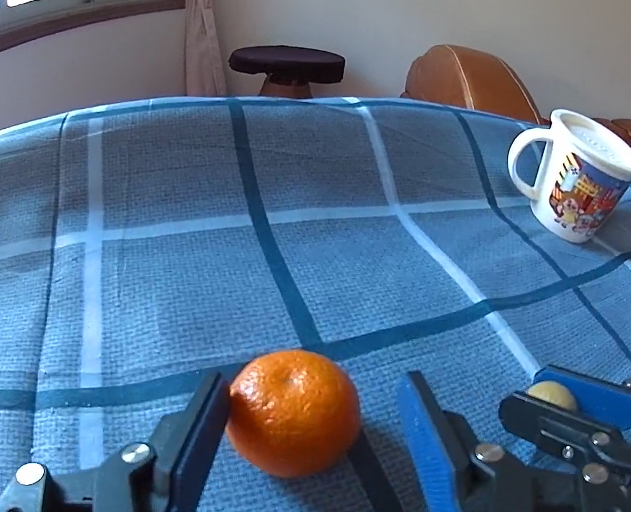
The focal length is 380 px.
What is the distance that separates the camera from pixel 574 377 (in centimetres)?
13.0

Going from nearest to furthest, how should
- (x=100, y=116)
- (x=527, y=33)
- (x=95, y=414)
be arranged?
(x=95, y=414)
(x=100, y=116)
(x=527, y=33)

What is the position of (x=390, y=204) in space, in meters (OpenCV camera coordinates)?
(0.056, -0.039, 0.277)

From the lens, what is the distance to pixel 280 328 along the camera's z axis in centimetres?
17.8

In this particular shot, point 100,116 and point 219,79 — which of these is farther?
point 219,79

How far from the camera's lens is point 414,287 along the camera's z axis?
8.36 inches

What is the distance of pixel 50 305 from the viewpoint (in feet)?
0.54

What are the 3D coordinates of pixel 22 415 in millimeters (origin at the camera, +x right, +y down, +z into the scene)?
(-129, 67, 117)

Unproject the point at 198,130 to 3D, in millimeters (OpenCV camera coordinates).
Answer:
(-81, -89, 246)

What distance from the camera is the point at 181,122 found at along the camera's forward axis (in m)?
0.24

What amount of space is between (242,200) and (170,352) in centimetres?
11.7

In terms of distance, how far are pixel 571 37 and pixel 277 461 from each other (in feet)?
8.80

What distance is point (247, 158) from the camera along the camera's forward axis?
0.833 feet

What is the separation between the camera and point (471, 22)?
179.0 cm

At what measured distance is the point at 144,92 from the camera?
5.453ft

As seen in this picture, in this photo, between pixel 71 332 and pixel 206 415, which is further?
pixel 71 332

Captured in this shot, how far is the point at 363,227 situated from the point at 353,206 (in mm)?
19

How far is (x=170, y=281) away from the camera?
0.19 meters

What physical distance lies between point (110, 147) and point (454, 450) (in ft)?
0.85

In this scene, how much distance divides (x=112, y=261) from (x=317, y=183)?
0.482ft

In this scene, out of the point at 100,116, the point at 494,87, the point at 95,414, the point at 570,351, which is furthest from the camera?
the point at 494,87

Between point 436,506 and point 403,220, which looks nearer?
point 436,506

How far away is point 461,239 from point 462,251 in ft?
0.05
